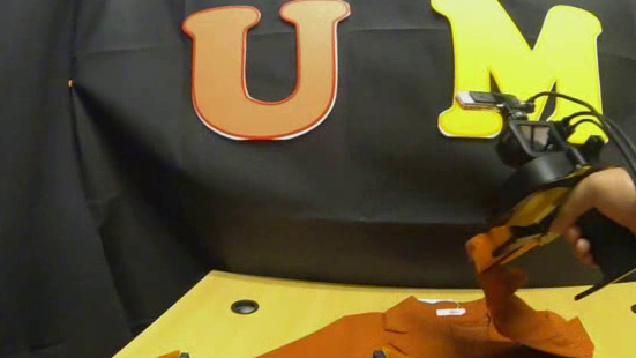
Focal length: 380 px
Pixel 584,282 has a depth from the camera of 62.3 cm.
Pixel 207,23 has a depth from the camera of 64.3 cm.
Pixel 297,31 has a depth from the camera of 61.9 cm.
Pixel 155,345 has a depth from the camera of 49.1 cm.
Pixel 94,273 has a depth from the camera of 68.9 cm.
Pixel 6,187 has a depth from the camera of 55.7 cm.
